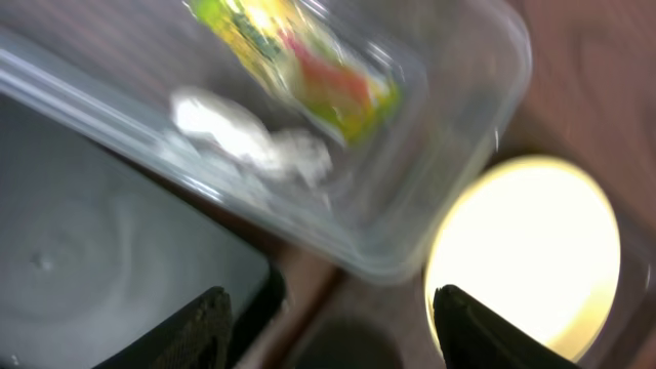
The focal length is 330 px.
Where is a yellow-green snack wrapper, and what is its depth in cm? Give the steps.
Pixel: (309, 70)
Edge pixels: (267, 89), (319, 21)
Apparent size = √((319 - 267)² + (89 - 21)²) = 86 px
Real size ≈ 5.9 cm
Depth = focal length · real size / apparent size = 330 · 5.9 / 86 = 22.6 cm
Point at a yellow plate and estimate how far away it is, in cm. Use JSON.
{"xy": [525, 251], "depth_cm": 28.4}
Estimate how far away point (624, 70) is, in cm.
28.9
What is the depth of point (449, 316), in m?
0.085
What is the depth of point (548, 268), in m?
0.290
